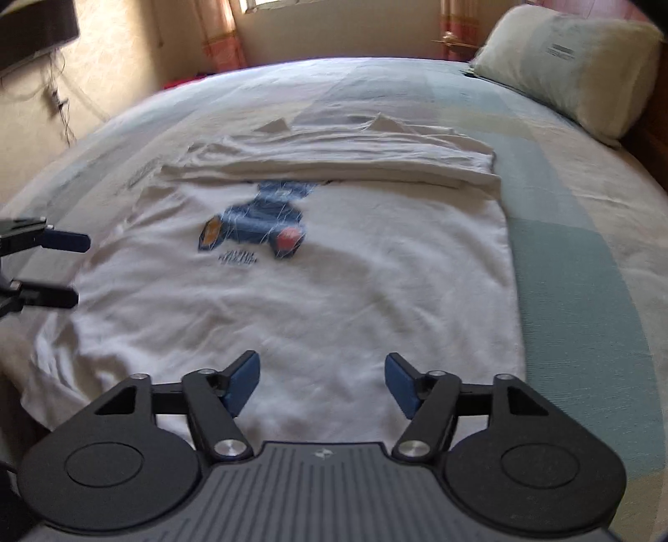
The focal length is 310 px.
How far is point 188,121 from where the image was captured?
1.758 ft

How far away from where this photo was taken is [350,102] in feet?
1.540

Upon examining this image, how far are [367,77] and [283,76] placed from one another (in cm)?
25.8

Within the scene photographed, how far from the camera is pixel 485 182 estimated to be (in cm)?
26.1

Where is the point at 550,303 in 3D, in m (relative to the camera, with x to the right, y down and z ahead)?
(0.156, 0.011, 0.172)

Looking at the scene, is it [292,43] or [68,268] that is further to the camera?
[292,43]

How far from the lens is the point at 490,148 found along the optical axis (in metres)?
0.325

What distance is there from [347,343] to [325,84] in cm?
65.2

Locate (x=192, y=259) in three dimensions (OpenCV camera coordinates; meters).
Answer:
(-0.107, -0.023, 0.238)

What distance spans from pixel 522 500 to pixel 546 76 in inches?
30.81

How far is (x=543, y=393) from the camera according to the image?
0.136 metres

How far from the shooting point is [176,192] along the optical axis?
31.7cm

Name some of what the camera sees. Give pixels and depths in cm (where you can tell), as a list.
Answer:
- pale pillow [571,66]
- bed [584,258]: 19.3 cm
- white T-shirt [334,300]: 19.7 cm
- creased band [334,160]
- curtained window [234,38]

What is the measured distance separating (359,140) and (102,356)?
346 millimetres

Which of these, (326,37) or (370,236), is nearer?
(370,236)

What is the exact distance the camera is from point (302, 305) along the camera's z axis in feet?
0.650

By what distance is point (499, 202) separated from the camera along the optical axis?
0.817ft

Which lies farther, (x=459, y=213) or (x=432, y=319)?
(x=459, y=213)
